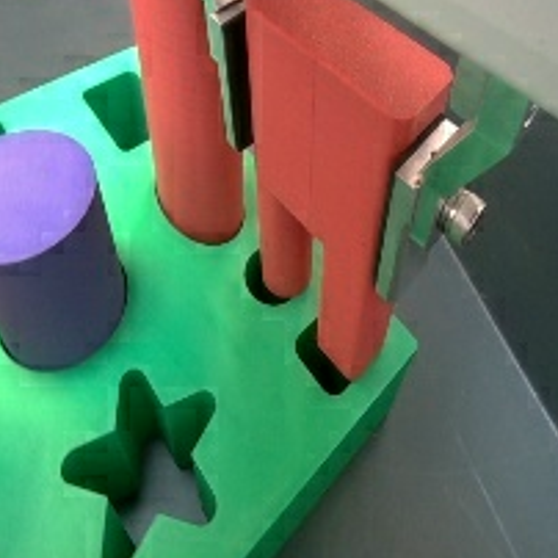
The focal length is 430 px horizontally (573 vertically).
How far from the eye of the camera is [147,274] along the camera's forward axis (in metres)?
0.190

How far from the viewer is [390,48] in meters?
0.111

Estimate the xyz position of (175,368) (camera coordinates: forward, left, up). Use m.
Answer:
(0.169, 0.040, -0.026)

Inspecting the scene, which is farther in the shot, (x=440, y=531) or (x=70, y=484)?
(x=440, y=531)

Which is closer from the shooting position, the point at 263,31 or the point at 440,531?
the point at 263,31

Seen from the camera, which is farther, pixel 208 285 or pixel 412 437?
pixel 412 437

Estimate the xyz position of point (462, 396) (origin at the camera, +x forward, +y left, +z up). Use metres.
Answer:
(0.232, -0.101, -0.048)

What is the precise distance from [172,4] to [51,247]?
7.0cm

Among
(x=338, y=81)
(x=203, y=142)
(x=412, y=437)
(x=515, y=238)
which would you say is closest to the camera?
(x=338, y=81)

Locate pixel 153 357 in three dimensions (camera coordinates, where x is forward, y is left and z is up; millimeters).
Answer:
(171, 49, -23)

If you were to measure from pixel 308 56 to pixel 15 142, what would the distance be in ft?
0.366

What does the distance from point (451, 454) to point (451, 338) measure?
55 mm

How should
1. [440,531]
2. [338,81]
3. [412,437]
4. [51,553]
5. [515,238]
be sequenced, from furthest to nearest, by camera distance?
[515,238], [412,437], [440,531], [51,553], [338,81]

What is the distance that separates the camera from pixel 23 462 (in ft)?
0.488

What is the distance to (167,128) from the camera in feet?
0.563

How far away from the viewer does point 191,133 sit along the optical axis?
6.68 inches

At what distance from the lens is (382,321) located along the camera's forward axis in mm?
162

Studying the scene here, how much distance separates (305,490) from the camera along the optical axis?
0.158 meters

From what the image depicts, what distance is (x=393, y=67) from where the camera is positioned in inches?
4.19

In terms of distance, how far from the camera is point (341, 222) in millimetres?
130

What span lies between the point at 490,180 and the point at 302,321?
150mm

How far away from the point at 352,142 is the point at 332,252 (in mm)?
36

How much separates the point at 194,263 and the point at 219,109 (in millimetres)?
55
